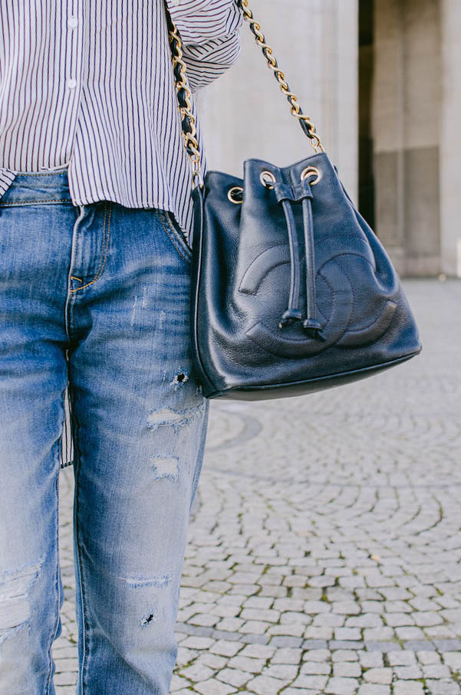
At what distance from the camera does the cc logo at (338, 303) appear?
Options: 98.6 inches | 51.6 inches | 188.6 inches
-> 51.6 inches
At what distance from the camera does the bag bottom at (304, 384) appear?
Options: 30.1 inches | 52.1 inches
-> 52.1 inches
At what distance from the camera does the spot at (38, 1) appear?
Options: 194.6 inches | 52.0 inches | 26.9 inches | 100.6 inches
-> 52.0 inches
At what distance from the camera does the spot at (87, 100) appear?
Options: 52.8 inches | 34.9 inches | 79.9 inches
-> 52.8 inches
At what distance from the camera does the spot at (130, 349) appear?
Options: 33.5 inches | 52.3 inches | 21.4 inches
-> 52.3 inches
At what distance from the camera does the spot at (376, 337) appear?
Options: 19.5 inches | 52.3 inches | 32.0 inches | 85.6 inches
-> 52.3 inches
